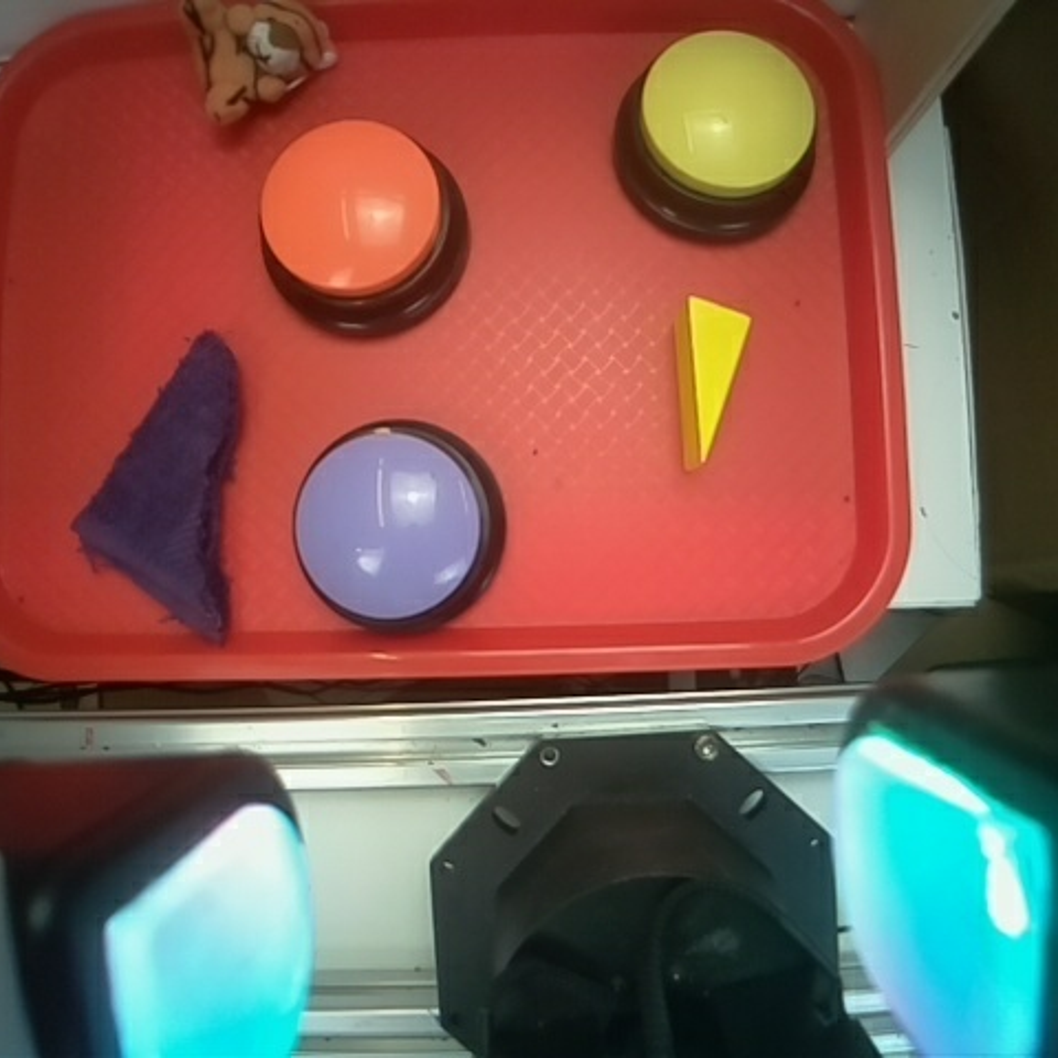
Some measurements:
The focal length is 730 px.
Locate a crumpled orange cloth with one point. I'd need a view that shows the crumpled orange cloth, and this one doesn't.
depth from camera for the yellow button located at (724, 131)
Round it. 29 centimetres.
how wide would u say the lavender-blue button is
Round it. 8 centimetres.
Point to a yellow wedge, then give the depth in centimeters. (708, 380), 28 centimetres
